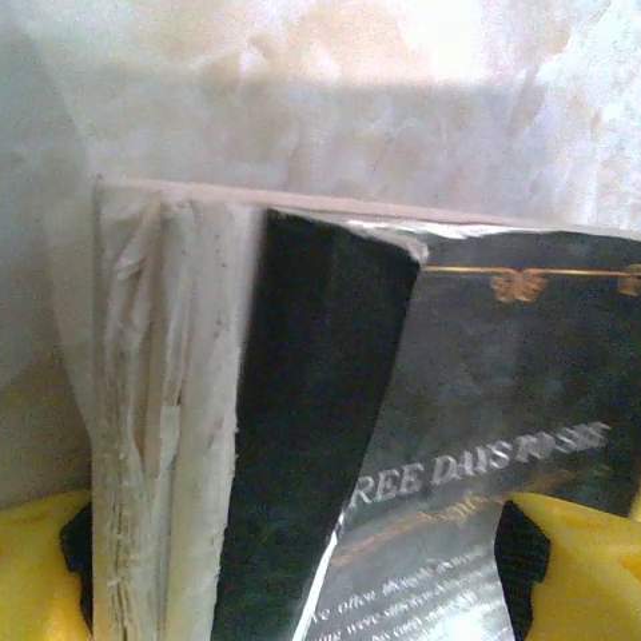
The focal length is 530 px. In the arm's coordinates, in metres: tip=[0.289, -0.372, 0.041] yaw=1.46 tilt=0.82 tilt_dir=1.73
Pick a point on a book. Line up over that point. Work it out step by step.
Book: pixel (436, 363)
Spot straight below the gripper: (305, 516)
Error right in the image: about 0.014 m
Error up in the image: about 0.030 m
Image right, in the arm's axes = (cos(yaw), sin(yaw)) = (cos(1.46), sin(1.46)) = (0.111, 0.994)
Image up, in the arm's axes = (-sin(yaw), cos(yaw)) = (-0.994, 0.111)
Move = error right * image right + error up * image up = 0.014 * (0.111, 0.994) + 0.030 * (-0.994, 0.111) = (-0.028, 0.017) m
Goal = tip + move = (0.289, -0.372) + (-0.028, 0.017) = (0.261, -0.355) m
Length of the move = sqrt((-0.028)^2 + 0.017^2) = 0.033 m
Lined up before the move (within 0.02 m)? 0.033 >= 0.02, so no
